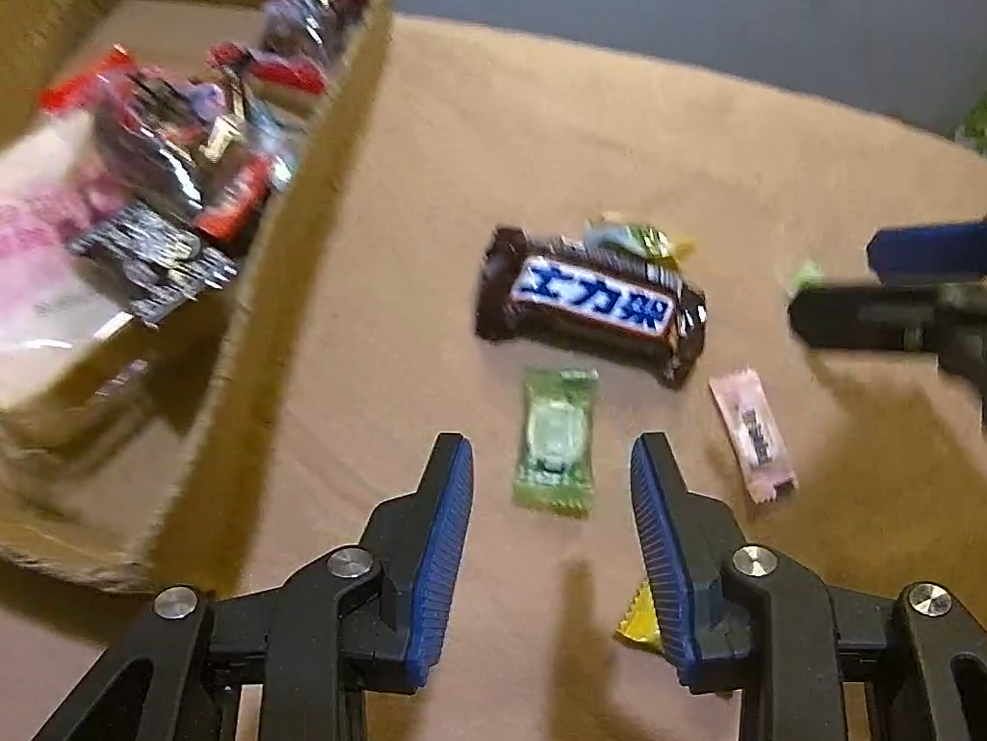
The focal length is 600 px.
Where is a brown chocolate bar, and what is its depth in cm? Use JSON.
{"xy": [571, 294], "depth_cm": 18.7}
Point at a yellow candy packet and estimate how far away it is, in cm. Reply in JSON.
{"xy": [640, 628], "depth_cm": 14.9}
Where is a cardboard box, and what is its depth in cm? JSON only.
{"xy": [159, 516], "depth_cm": 8.7}
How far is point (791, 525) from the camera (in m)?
0.186
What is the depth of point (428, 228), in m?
0.206
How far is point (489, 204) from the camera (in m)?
0.218
